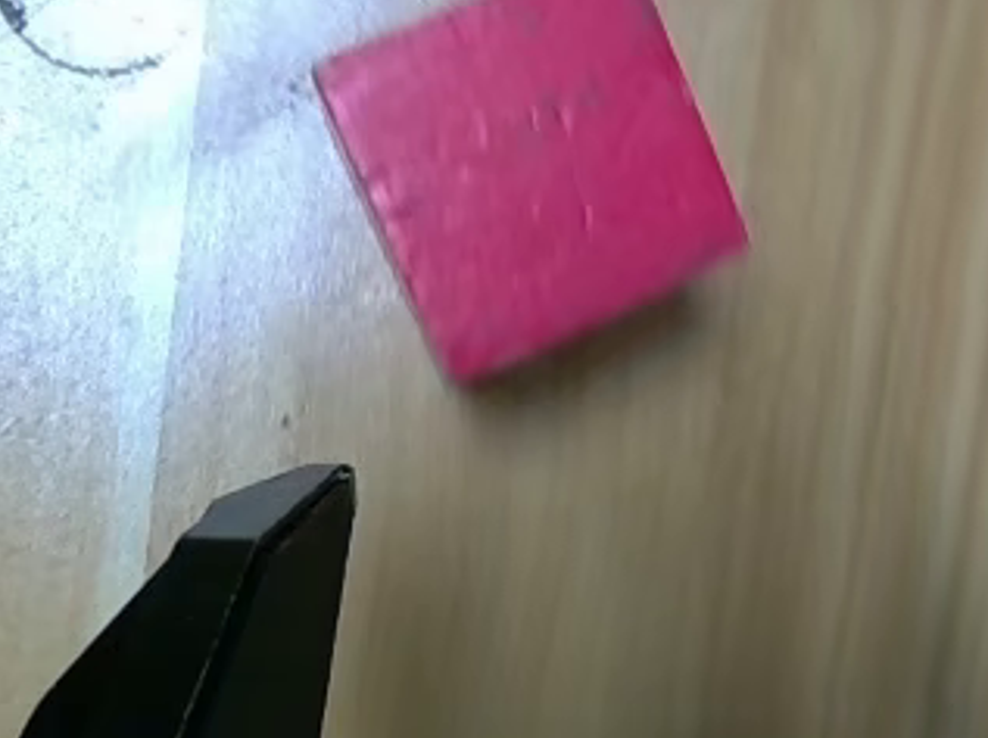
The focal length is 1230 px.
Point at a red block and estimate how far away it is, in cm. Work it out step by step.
Position in the image: (525, 135)
Endpoints: (469, 4), (601, 321)
Span in the image = sqrt((601 - 469)**2 + (321 - 4)**2) = 343 px
True span ~ 3.9 cm
Depth = focal length * true span / span in the image = 1230 * 3.9 / 343 = 14.0 cm
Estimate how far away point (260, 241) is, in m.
0.173
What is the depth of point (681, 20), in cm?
18.1
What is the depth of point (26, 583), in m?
0.170
